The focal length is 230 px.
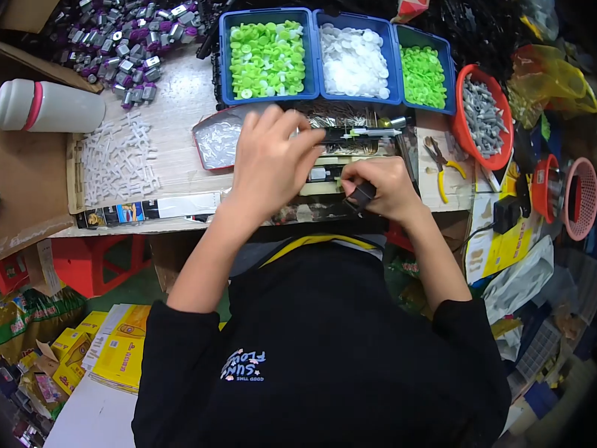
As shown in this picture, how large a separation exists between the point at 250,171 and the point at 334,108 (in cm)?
17.2

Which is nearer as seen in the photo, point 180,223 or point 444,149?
point 180,223

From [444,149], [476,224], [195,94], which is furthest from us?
[476,224]

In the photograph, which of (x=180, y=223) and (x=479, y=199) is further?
(x=479, y=199)

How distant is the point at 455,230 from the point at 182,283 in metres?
0.61

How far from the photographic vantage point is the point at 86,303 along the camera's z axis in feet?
3.50

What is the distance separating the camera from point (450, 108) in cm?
28.3

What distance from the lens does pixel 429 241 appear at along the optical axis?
0.27 meters

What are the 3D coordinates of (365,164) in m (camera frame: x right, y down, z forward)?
(0.079, -0.068, 0.251)

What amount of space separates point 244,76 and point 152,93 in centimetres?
15.4

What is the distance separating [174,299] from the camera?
253 millimetres

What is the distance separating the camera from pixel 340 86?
0.875 feet

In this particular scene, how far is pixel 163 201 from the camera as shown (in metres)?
0.30

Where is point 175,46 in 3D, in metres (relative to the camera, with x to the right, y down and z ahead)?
(-0.189, -0.282, 0.240)

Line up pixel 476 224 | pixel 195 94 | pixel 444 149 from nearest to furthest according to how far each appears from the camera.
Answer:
pixel 195 94 → pixel 444 149 → pixel 476 224

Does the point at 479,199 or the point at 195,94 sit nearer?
the point at 195,94

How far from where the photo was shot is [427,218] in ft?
0.88

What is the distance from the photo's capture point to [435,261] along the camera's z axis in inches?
10.70

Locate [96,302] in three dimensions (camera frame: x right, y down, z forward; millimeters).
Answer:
(-1436, 581, 1086)

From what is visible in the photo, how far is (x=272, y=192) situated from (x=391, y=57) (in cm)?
26.5

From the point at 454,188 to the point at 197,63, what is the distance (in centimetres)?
49.8

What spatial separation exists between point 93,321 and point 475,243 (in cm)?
185.2

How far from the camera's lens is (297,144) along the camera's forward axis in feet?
0.67
